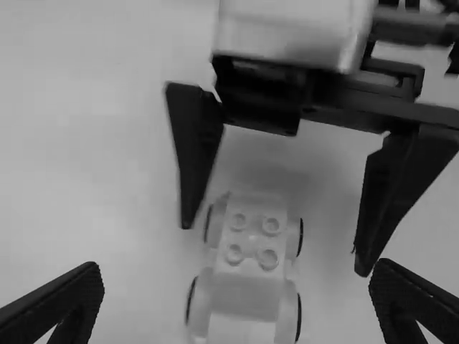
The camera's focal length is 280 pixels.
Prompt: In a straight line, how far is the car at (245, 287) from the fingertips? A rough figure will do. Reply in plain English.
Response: The gap is 42mm.

